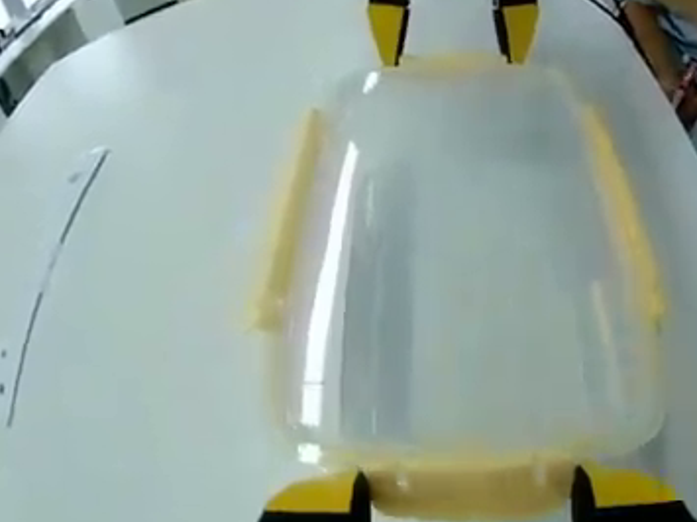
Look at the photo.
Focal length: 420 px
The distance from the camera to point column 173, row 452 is 20.1 centimetres.
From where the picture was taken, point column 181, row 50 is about 48.5 centimetres away.
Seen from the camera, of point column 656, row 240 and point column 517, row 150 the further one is point column 517, row 150.
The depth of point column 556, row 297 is 19.4 centimetres.
